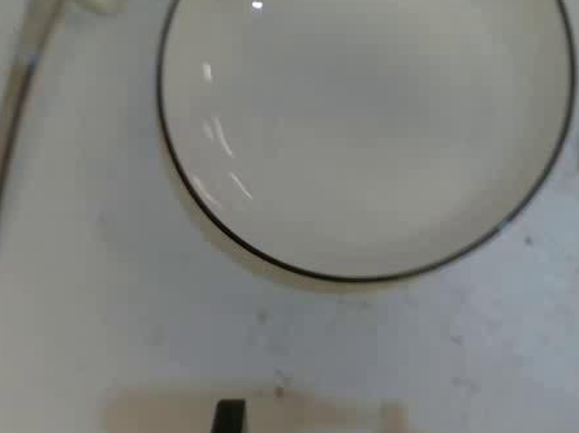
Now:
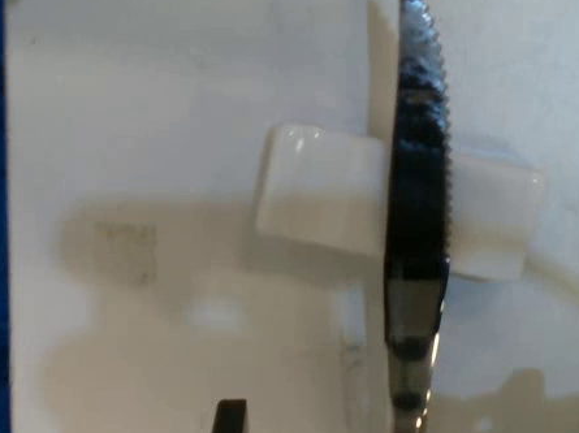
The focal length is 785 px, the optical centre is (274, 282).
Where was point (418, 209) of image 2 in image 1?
out of view
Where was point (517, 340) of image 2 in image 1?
[110, 56]
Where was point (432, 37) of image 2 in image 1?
out of view
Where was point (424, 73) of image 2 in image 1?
out of view
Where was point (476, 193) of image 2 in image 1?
out of view
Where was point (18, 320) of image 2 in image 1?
out of view
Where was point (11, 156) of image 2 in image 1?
out of view
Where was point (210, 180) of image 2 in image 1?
out of view
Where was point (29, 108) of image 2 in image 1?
out of view
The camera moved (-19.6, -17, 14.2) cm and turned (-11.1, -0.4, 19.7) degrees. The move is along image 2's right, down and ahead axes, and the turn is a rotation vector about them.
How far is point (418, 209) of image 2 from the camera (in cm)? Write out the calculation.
In image 1: out of view, so can't triangulate
Depth by eye ≈ 20.9 cm
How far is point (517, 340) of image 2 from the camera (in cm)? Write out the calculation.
In image 1: (110, 56)
Lens distortion: small
Corrected for the turn = (110, 56) rotated by (11.1, 0.4, -19.7) degrees = (6, -42)
Shift in x = 6 − 517 = -511 px
Pixels from centre = 6 − 274 = -268 px
Depth = (focal length × move right − pixels from centre × move ahead) ÷ shift = (785 × (-19.6) − (-268) × 14.2) ÷ (-511) = (-15386 − (-3805.6)) ÷ (-511) = -11580.4 ÷ (-511) = 22.7 cm
